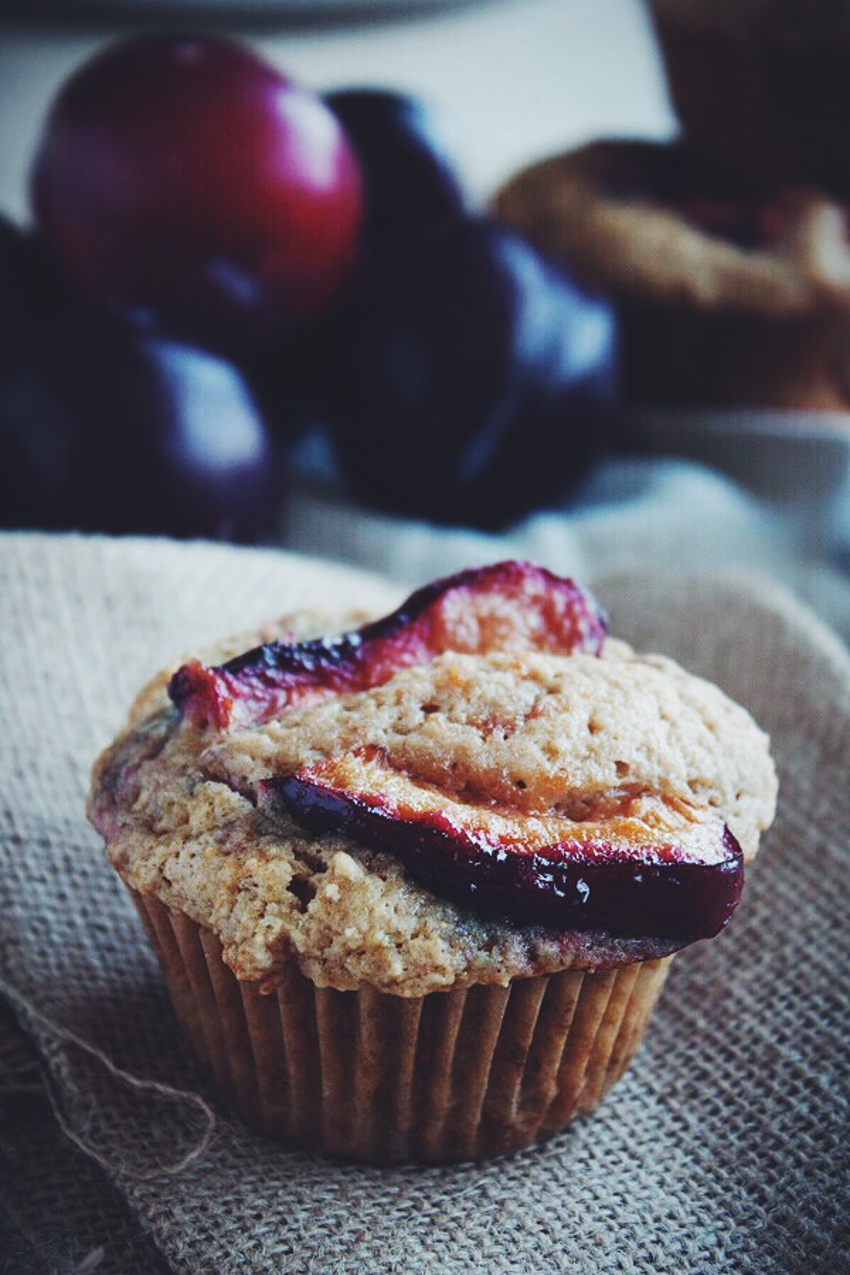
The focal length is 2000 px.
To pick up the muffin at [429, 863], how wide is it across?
2.7 inches

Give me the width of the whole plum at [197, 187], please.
1.9 inches

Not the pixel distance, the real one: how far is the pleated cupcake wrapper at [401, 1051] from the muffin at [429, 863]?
1.0 inches

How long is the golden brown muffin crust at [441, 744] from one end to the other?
2.8 inches

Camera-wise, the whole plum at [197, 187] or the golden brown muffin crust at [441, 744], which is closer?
The golden brown muffin crust

